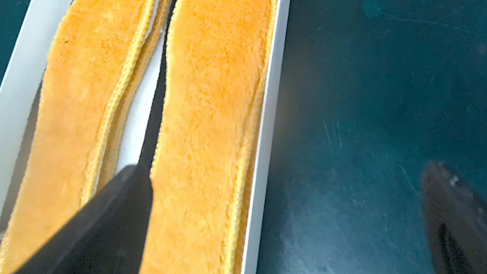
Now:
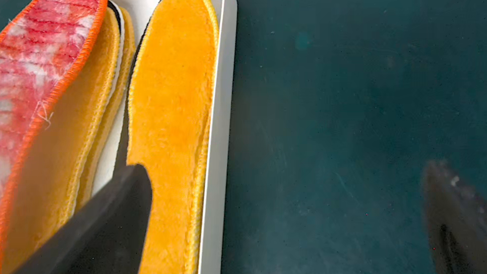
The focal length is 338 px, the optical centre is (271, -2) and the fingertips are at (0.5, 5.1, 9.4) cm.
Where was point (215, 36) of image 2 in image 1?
out of view
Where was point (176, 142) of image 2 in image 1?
[221, 104]
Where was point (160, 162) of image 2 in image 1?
[201, 123]
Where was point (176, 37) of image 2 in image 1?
out of view
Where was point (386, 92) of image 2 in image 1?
[474, 84]
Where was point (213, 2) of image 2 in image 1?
out of view
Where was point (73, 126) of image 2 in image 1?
[105, 65]
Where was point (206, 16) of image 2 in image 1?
out of view
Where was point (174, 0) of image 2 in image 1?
out of view
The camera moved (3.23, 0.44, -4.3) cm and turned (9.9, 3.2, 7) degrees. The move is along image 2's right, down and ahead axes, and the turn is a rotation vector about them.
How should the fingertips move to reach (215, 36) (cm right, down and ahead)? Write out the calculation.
Same point in image 1: out of view, so can't triangulate
Depth by eye ≈ 25.2 cm
Right of the camera = (x - centre x) · depth / focal length = (215 - 271) · 25.2 / 338 = -4.2 cm
Down from the camera = (y - centre y) · depth / focal length = (36 - (-2)) · 25.2 / 338 = 2.8 cm
From the fingertips = (right, down, depth) - fingertips = (-4.2, 2.8, 25.2) - (0.5, 5.1, 9.4) = (-4.7, -2.3, 15.8) cm
If I closed now, would that point be between the fingertips? no
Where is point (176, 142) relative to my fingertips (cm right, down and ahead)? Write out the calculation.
Same point in image 1: (221, 104)
Lens distortion: small
Without the rotation = (221, 104) rotated by (-9.9, -3.2, -7) degrees = (215, 181)
Disparity in x = 215 - 176 = 39 px
Pixels from centre = 215 - 271 = -56 px
Depth = (focal length · move right - pixels from centre · move ahead) / disparity = (338 · 3.23 - (-56) · (-4.3)) / 39 = (1091.74 - 240.8) / 39 = 850.94 / 39 = 21.8 cm
Right of the camera ≈ -6.1 cm
Down from the camera ≈ 8.7 cm
From the fingertips = (right, down, depth) - fingertips = (-6.1, 8.7, 21.8) - (0.5, 5.1, 9.4) = (-6.6, 3.6, 12.4) cm
If I closed now, would that point be between the fingertips? no
